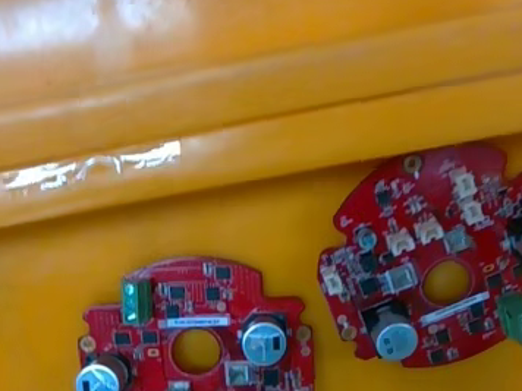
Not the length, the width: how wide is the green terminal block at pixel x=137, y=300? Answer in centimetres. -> 1.1 centimetres
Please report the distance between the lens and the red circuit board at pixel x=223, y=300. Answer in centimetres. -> 22.5 centimetres
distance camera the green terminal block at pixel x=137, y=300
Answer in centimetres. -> 21.4 centimetres
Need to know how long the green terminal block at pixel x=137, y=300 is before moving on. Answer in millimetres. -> 16 millimetres
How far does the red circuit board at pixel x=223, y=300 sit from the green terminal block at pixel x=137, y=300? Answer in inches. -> 1.3 inches
